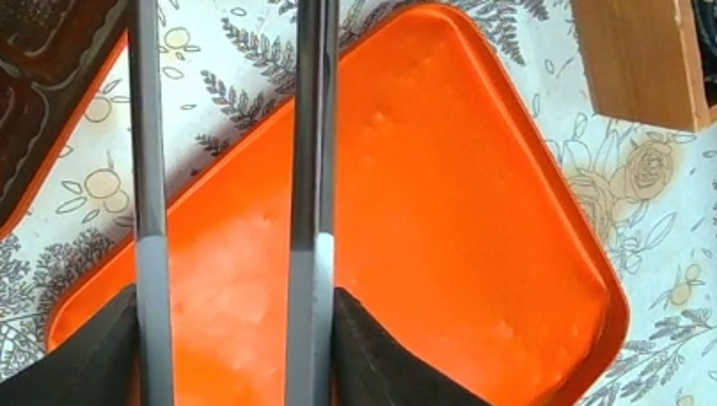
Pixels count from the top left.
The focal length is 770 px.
What's the z-distance of point [639, 41] from the camera? (in inches) Tell me briefly. Answer: Somewhere near 11 in.
Estimate the distance that separates point [187, 405] and point [446, 70]. (in inches) Tell me briefly. Answer: Just about 6 in.
Let me know the depth of point [380, 43]. (in inches) Tell me briefly. Answer: I'd estimate 11 in.
Estimate the distance between the camera and point [501, 380]. (in inches) Tell me briefly. Answer: That's 13 in.
Out of point [565, 353] and point [87, 233], which one is the farther away? Tell me briefly. Answer: Point [565, 353] is further away.
How much distance separates the camera from point [187, 405]? (in inches) Tell me briefly. Answer: 10 in, roughly.
Let me check the distance from point [639, 41] to point [380, 43]. (in inches) Tell me briefly. Answer: Best guess: 4 in.
How far into the scene is point [446, 70], counting from the camera? (in inches) Tell me briefly. Answer: Estimated at 11 in.
